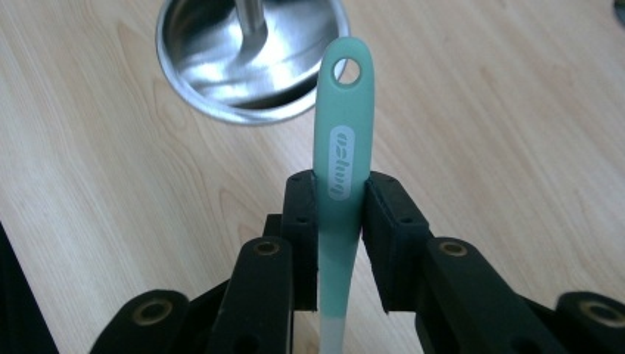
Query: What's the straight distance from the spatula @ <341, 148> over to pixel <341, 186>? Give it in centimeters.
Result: Looks like 1.2 centimeters.
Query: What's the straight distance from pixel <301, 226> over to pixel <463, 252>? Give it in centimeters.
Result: Looks like 3.6 centimeters.
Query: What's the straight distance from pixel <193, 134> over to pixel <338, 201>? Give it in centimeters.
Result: Looks like 16.6 centimeters.
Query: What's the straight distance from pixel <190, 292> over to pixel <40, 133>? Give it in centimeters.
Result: Looks like 15.4 centimeters.
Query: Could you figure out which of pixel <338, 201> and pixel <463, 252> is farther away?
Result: It's pixel <338, 201>.
